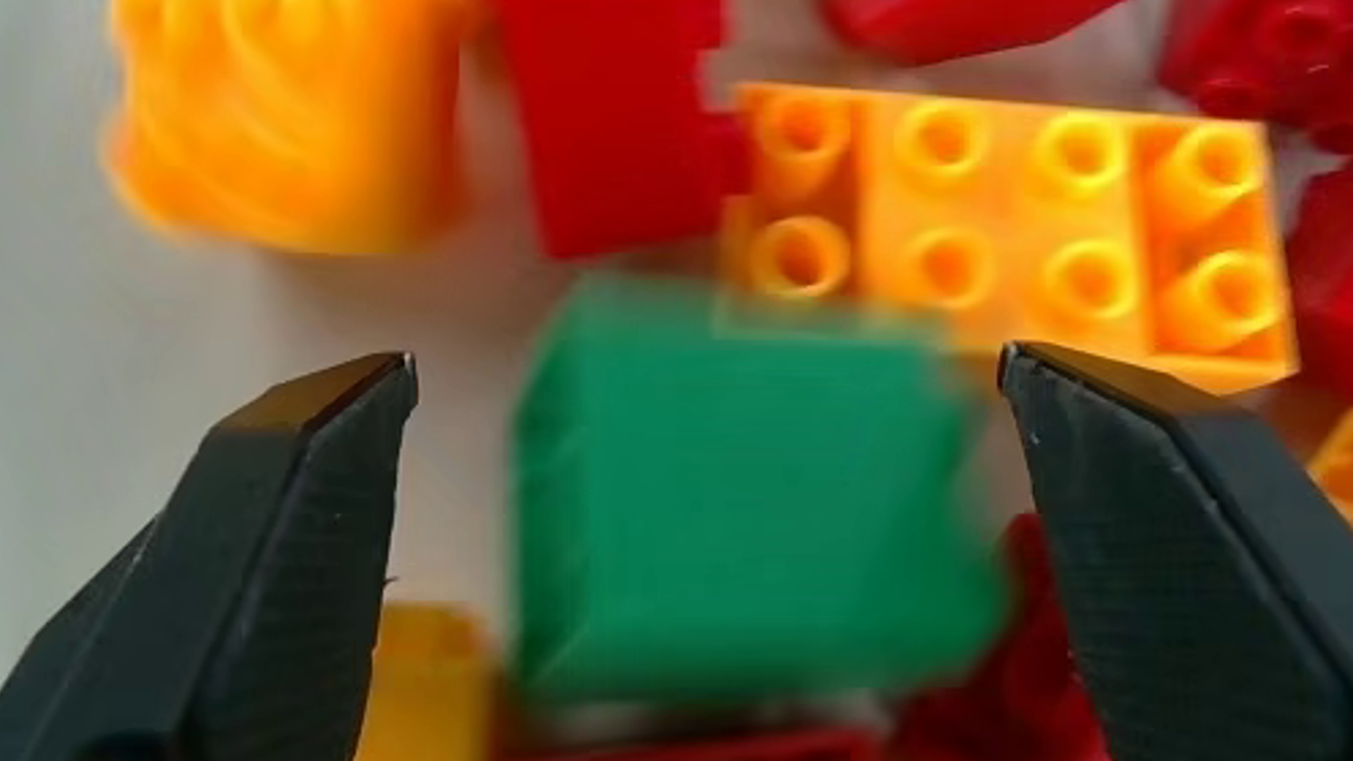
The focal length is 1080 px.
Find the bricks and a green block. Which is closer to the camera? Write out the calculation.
Bricks: at (993, 232), depth ≈ 11.1 cm
Green block: at (748, 501), depth ≈ 8.9 cm
Compare the depths: 8.9 < 11.1
Closer: green block
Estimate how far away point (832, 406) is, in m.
0.093
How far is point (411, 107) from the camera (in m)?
0.108
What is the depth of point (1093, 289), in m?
0.109
